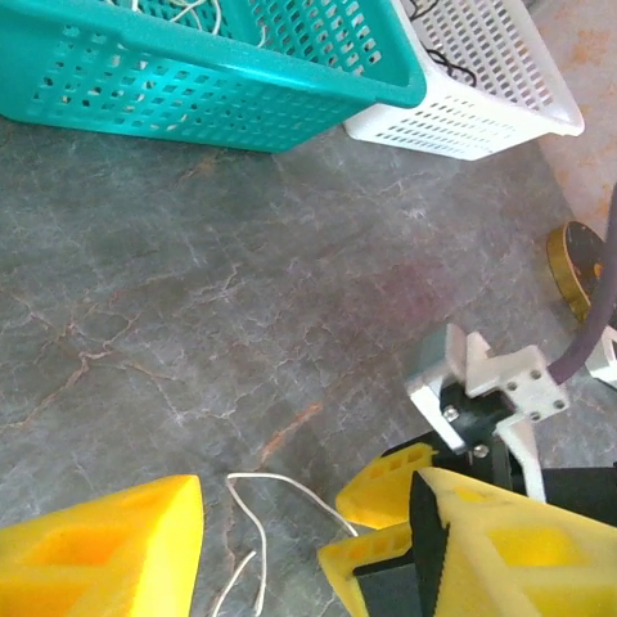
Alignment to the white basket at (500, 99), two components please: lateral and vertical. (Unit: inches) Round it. 6in to the right and 2in up
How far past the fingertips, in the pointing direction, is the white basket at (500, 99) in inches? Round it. 13in
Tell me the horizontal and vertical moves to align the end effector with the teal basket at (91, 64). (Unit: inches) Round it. 4in to the left and 3in up
